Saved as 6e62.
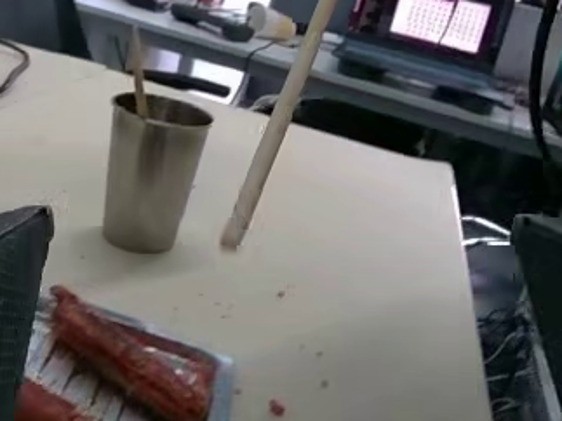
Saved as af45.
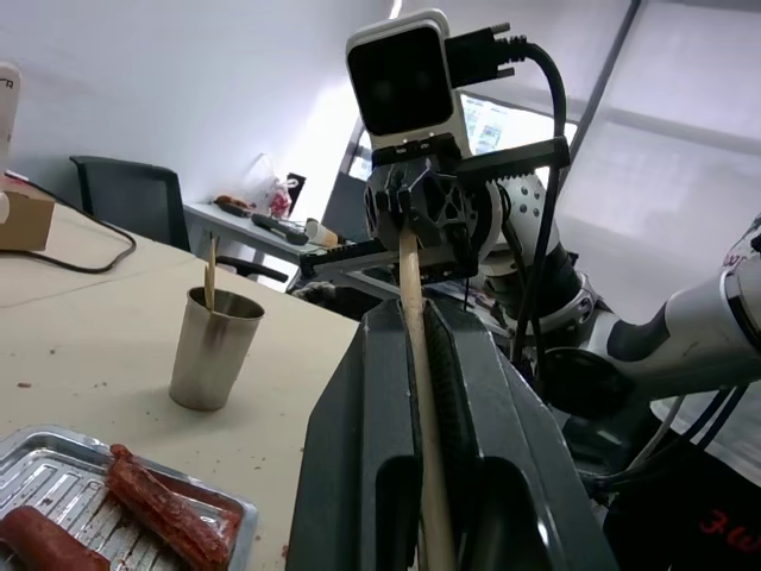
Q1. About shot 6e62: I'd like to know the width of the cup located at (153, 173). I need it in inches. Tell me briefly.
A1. 2.0 inches, roughly.

